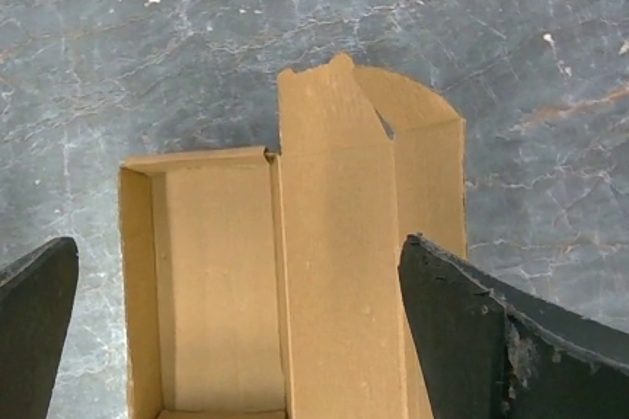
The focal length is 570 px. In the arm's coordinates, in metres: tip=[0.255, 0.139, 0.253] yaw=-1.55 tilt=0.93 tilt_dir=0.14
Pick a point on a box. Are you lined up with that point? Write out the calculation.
Box: pixel (211, 300)
Where the gripper would land, going straight down: (288, 226)
Error right in the image ≈ -0.057 m
Error up in the image ≈ -0.054 m
Image right, in the arm's axes = (cos(yaw), sin(yaw)) = (cos(-1.55), sin(-1.55)) = (0.021, -1.000)
Image up, in the arm's axes = (-sin(yaw), cos(yaw)) = (1.000, 0.021)
Move = error right × image right + error up × image up = -0.057 × (0.021, -1.000) + (-0.054) × (1.000, 0.021) = (-0.055, 0.056) m
Goal = tip + move = (0.255, 0.139) + (-0.055, 0.056) = (0.200, 0.195) m
Length of the move = √((-0.055)² + 0.056²) = 0.078 m
Lined up (within 0.02 m)? 0.078 ≥ 0.02, so no
